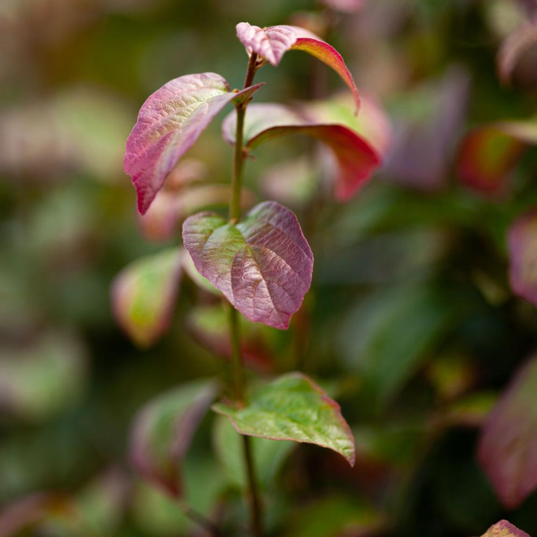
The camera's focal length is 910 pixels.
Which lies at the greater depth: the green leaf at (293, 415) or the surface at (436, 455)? the surface at (436, 455)
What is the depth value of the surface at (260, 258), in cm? 33.6 centimeters
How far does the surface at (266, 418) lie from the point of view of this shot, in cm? 35.7 centimeters
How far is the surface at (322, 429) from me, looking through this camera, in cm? 34.5 centimeters
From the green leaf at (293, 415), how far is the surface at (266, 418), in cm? 1.1 centimeters
